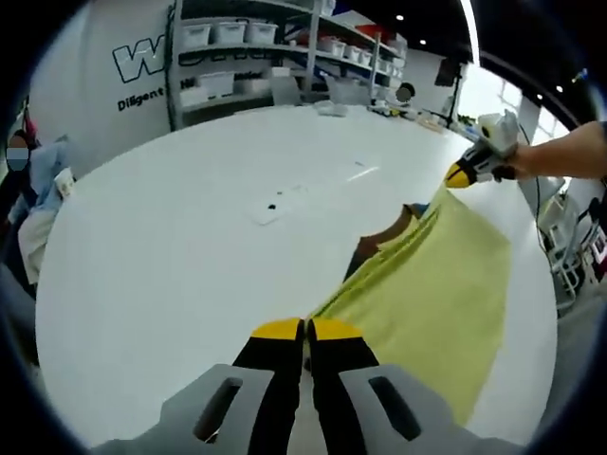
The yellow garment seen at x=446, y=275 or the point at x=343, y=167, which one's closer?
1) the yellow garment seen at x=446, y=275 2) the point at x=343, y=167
1
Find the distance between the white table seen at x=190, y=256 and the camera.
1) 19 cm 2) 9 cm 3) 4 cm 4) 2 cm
1
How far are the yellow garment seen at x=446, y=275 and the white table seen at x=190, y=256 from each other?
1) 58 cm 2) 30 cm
2
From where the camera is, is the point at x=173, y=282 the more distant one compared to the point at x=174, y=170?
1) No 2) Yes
1
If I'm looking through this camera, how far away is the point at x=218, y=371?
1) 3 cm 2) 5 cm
2
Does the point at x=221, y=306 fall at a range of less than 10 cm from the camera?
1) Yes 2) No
2
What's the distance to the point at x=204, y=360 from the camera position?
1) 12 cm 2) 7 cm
1
